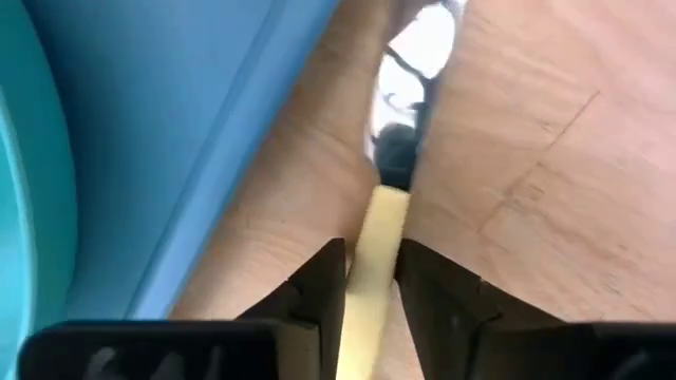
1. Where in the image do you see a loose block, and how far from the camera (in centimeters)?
can't see any loose block
